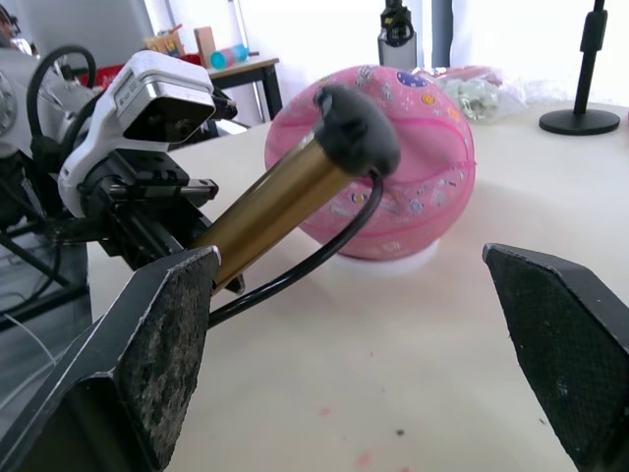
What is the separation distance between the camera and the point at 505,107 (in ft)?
1.924

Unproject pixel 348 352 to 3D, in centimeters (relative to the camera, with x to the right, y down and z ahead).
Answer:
(2.4, 8.1, 26.8)

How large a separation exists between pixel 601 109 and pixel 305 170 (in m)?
0.631

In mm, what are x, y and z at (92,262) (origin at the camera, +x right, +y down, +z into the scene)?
(-254, 31, 441)

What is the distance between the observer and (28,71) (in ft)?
0.880

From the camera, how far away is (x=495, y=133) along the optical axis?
573 millimetres

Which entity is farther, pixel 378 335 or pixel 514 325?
pixel 378 335

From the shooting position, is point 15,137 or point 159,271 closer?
point 159,271

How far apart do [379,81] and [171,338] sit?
27.7 cm

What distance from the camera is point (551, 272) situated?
7.6cm

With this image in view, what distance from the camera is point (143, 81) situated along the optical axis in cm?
19.6

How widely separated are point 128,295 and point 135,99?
0.167m

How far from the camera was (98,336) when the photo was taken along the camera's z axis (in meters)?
0.062

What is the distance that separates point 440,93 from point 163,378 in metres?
0.283

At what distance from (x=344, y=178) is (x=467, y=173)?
0.454 ft

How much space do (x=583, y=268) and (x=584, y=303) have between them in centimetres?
1.2

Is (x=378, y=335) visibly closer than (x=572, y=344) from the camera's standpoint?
No

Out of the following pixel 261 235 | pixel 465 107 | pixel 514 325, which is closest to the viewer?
pixel 514 325

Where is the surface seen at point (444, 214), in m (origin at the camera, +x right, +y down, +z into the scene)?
(0.094, -0.015, 0.277)

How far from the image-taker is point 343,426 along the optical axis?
22.2 centimetres

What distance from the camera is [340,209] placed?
11.34 inches

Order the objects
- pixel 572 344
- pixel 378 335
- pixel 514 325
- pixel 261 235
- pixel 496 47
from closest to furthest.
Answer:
pixel 572 344, pixel 514 325, pixel 261 235, pixel 378 335, pixel 496 47

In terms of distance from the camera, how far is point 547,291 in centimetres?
7.6
